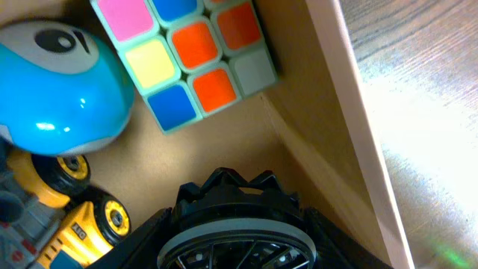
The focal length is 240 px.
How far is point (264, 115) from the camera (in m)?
0.169
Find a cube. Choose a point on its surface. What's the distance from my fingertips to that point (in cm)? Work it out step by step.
Where the fingertips would meet: pixel (237, 221), depth ≈ 9.5 cm
Cube: pixel (193, 42), depth ≈ 9.3 cm
Ahead = object depth - fingertip depth = 9.3 - 9.5 = -0.2 cm
Right of the fingertips ≈ -1.7 cm
Down from the fingertips ≈ -6.9 cm
Straight-line distance = sqrt(ahead^2 + right^2 + down^2) = sqrt((-0.2)^2 + (-1.7)^2 + (-6.9)^2) = 7.1 cm
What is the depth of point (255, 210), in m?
0.073
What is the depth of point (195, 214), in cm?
7.3
